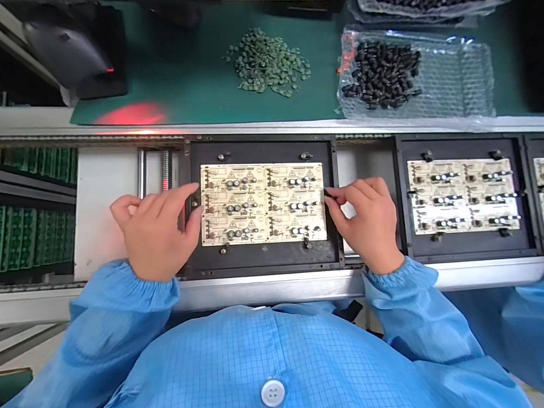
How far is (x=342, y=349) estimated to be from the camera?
23.4cm

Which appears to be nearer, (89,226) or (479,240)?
(479,240)

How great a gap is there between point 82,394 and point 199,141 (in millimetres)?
357

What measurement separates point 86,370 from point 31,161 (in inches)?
22.34

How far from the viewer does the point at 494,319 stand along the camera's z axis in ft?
1.891

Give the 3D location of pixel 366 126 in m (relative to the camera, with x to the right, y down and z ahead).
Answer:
(0.177, -0.145, 0.449)

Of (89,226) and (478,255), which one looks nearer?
(478,255)

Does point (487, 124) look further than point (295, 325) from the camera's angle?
Yes

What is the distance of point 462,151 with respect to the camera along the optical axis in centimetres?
45.8

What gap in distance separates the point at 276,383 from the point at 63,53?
1.446 feet

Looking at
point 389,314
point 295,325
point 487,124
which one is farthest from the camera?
point 487,124

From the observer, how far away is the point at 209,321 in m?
0.266

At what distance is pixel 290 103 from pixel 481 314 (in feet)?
2.298

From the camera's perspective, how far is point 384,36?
0.449 metres

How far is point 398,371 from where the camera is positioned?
0.244 meters

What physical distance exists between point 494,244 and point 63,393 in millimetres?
674

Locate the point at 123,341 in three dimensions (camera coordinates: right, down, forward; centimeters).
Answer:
(-18.9, 17.5, 30.4)

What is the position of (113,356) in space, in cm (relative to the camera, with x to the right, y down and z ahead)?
(-19.7, 19.0, 29.8)

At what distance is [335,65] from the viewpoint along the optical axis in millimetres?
439

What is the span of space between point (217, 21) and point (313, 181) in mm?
324

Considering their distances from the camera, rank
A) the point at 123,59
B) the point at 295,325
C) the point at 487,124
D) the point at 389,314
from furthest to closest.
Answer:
the point at 487,124 → the point at 123,59 → the point at 389,314 → the point at 295,325

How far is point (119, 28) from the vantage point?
0.404 meters

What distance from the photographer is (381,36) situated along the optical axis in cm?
44.8
